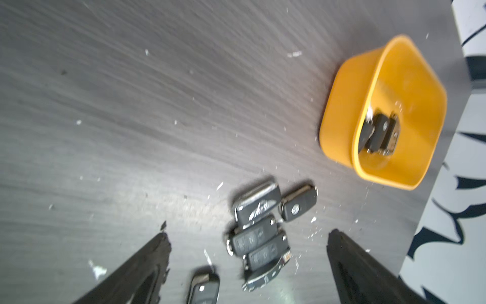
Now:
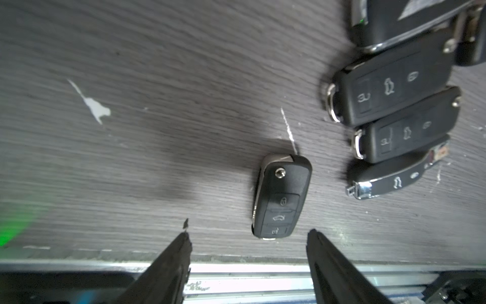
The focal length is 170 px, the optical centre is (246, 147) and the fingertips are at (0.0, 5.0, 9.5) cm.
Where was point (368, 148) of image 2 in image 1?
[249, 264]
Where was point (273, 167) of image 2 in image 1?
[198, 286]
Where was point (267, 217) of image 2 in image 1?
out of view
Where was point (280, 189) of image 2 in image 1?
[202, 297]
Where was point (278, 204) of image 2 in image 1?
out of view
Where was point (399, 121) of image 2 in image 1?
[260, 251]
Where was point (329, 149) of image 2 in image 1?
[231, 264]
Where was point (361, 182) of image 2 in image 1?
[248, 282]
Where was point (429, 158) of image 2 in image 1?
[281, 262]
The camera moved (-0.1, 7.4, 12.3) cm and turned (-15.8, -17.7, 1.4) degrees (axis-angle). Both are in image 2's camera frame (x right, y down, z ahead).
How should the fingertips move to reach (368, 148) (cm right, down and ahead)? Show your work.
In image 1: (249, 264)
Lens distortion: small
With the camera's turn undone = (249, 264) rotated by (15.8, 17.7, -1.4) degrees = (302, 208)
Disparity in x = 302 - 368 = -66 px
Pixels from centre = 302 - 246 = 56 px
Depth = (focal length × move right - pixels from centre × move ahead) / disparity = (170 × (-0.1) - 56 × 12.3) / (-66) = (-17 - 688.8) / (-66) = -705.8 / (-66) = 10.7 cm
Right of the camera = (x - centre x) × depth / focal length = (368 - 246) × 10.7 / 170 = 7.7 cm
Down from the camera = (y - centre y) × depth / focal length = (148 - 147) × 10.7 / 170 = 0.1 cm
Offset = (right, down, depth) - fingertips = (7.7, 0.1, 10.7) - (0.0, 5.0, 9.5) = (7.7, -4.9, 1.2) cm
Would closing now pinch that exact spot? no
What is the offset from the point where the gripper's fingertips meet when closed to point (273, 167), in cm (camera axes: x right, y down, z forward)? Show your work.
In image 1: (198, 286)
Lens distortion: small, but non-square pixels can throw off triangulation
Depth by eye ≈ 9.7 cm
Right of the camera = (x - centre x) × depth / focal length = (273 - 246) × 9.7 / 170 = 1.5 cm
Down from the camera = (y - centre y) × depth / focal length = (167 - 147) × 9.7 / 170 = 1.1 cm
Offset = (right, down, depth) - fingertips = (1.5, 1.1, 9.7) - (0.0, 5.0, 9.5) = (1.5, -3.9, 0.2) cm
Would closing now pinch that exact spot? no
